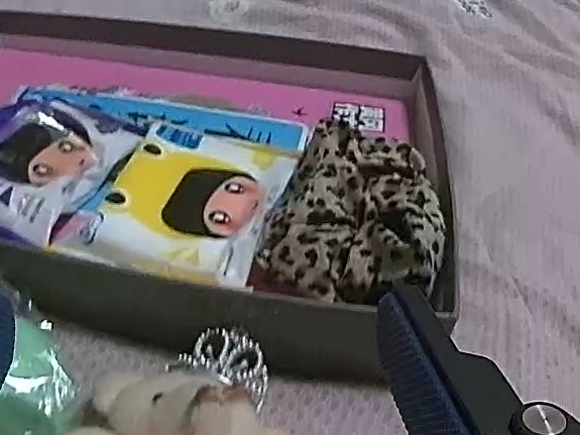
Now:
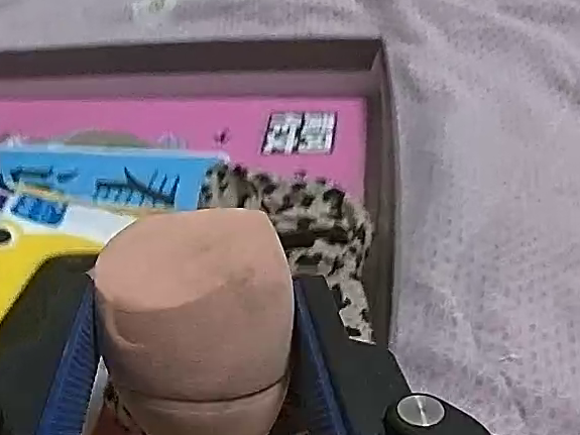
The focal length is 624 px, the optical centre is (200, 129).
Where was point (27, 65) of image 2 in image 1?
[133, 34]
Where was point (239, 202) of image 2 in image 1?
[340, 144]
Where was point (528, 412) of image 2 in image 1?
[529, 299]
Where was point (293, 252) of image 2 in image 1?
[381, 177]
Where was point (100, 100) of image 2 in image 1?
[192, 72]
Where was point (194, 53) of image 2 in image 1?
[277, 47]
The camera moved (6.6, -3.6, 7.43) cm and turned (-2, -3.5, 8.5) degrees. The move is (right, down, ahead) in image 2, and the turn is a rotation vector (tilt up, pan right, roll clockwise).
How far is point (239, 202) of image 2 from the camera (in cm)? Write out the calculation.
Match in image 1: (340, 144)
Lens distortion: small
Corrected for the turn = (340, 144) rotated by (2, 3.5, -8.5) degrees = (380, 98)
Parallax in x = 380 - 239 = 141 px
Pixels from centre = 380 - 200 = 180 px
Depth = (focal length * move right - pixels from centre * move ahead) / parallax = (624 * 6.6 - 180 * 7.43) / 141 = (4118.4 - 1337.4) / 141 = 2781 / 141 = 19.7 cm
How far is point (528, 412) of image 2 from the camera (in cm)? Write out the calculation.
Match in image 1: (529, 299)
Lens distortion: too large to triangulate
Estimated depth: about 14.1 cm
